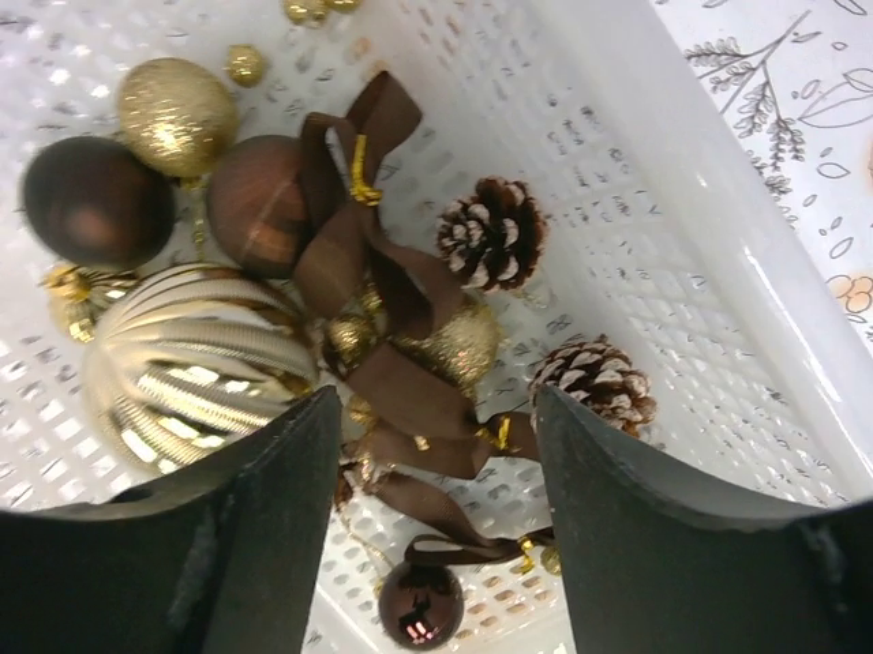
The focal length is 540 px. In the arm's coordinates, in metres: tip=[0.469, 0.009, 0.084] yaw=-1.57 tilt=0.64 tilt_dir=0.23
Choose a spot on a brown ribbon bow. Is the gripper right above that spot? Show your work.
Brown ribbon bow: pixel (396, 388)
Going straight down, the gripper lands at: (451, 370)
Gap right in the image ~ -0.017 m
Gap up in the image ~ -0.005 m
Image right, in the arm's axes = (cos(yaw), sin(yaw)) = (cos(-1.57), sin(-1.57)) = (0.001, -1.000)
Image up, in the arm's axes = (-sin(yaw), cos(yaw)) = (1.000, 0.001)
Move = gap right * image right + gap up * image up = -0.017 * (0.001, -1.000) + (-0.005) * (1.000, 0.001) = (-0.005, 0.017) m
Goal = tip + move = (0.469, 0.009) + (-0.005, 0.017) = (0.464, 0.026) m
Distance to move = sqrt((-0.005)**2 + 0.017**2) = 0.018 m
Lined up (within 0.02 m)? 0.018 < 0.02, so yes
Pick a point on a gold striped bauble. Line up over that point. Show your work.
Gold striped bauble: pixel (191, 368)
Going straight down, the gripper lands at: (451, 370)
Gap right in the image ~ -0.072 m
Gap up in the image ~ 0.008 m
Image right, in the arm's axes = (cos(yaw), sin(yaw)) = (cos(-1.57), sin(-1.57)) = (0.001, -1.000)
Image up, in the arm's axes = (-sin(yaw), cos(yaw)) = (1.000, 0.001)
Move = gap right * image right + gap up * image up = -0.072 * (0.001, -1.000) + 0.008 * (1.000, 0.001) = (0.008, 0.072) m
Goal = tip + move = (0.469, 0.009) + (0.008, 0.072) = (0.477, 0.081) m
Distance to move = sqrt(0.008**2 + 0.072**2) = 0.072 m
Lined up before moving (within 0.02 m)? 0.072 >= 0.02, so no
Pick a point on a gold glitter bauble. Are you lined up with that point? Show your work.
Gold glitter bauble: pixel (175, 116)
Going straight down, the gripper lands at: (451, 370)
Gap right in the image ~ -0.090 m
Gap up in the image ~ 0.082 m
Image right, in the arm's axes = (cos(yaw), sin(yaw)) = (cos(-1.57), sin(-1.57)) = (0.001, -1.000)
Image up, in the arm's axes = (-sin(yaw), cos(yaw)) = (1.000, 0.001)
Move = gap right * image right + gap up * image up = -0.090 * (0.001, -1.000) + 0.082 * (1.000, 0.001) = (0.082, 0.090) m
Goal = tip + move = (0.469, 0.009) + (0.082, 0.090) = (0.551, 0.099) m
Distance to move = sqrt(0.082**2 + 0.090**2) = 0.122 m
Lined up (within 0.02 m)? 0.122 >= 0.02, so no
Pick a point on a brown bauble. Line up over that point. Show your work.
Brown bauble: pixel (89, 205)
Going straight down, the gripper lands at: (451, 370)
Gap right in the image ~ -0.118 m
Gap up in the image ~ 0.055 m
Image right, in the arm's axes = (cos(yaw), sin(yaw)) = (cos(-1.57), sin(-1.57)) = (0.001, -1.000)
Image up, in the arm's axes = (-sin(yaw), cos(yaw)) = (1.000, 0.001)
Move = gap right * image right + gap up * image up = -0.118 * (0.001, -1.000) + 0.055 * (1.000, 0.001) = (0.055, 0.118) m
Goal = tip + move = (0.469, 0.009) + (0.055, 0.118) = (0.524, 0.127) m
Distance to move = sqrt(0.055**2 + 0.118**2) = 0.130 m
Lined up before moving (within 0.02 m)? 0.130 >= 0.02, so no
